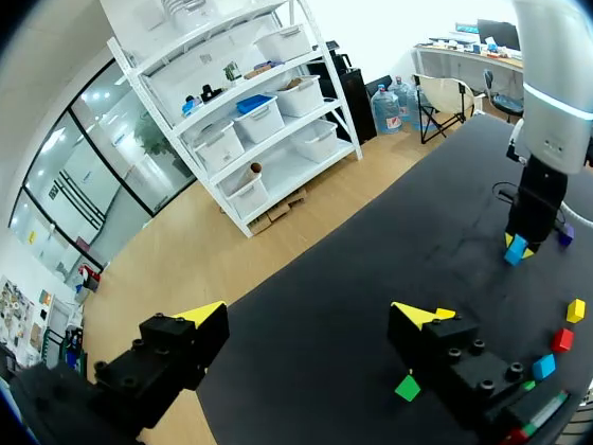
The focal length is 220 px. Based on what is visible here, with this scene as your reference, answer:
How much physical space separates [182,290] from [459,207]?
1842mm

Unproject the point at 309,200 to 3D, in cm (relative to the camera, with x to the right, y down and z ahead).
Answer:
(9.9, -16.2, 166.3)

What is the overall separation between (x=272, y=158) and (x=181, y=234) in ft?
3.964

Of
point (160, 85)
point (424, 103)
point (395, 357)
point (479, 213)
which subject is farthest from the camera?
point (424, 103)

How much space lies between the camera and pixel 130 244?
257.9 centimetres

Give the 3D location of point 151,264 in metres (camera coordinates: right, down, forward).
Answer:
(-1.559, 0.443, 2.005)

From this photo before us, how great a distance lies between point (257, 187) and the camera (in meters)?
1.507

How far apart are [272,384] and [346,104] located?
1.666 metres

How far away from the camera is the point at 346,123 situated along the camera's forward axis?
1556 millimetres

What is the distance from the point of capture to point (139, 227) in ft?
8.797

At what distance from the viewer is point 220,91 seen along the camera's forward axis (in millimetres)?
1238

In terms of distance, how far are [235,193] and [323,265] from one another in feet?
3.796

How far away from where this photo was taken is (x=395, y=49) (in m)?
1.770

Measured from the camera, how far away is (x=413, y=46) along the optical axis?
178.5cm

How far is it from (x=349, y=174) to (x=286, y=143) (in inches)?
24.32

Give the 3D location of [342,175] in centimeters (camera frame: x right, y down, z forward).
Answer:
(36.2, -37.3, 170.9)

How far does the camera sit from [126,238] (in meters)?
2.652

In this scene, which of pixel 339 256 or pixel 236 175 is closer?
pixel 339 256

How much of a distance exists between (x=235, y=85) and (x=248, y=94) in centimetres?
33.4

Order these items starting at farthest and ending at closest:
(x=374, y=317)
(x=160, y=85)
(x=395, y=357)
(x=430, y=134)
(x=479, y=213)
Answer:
(x=430, y=134) → (x=160, y=85) → (x=479, y=213) → (x=374, y=317) → (x=395, y=357)

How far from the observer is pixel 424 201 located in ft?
1.377

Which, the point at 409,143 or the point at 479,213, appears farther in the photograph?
the point at 409,143

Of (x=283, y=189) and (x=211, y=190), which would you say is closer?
(x=211, y=190)
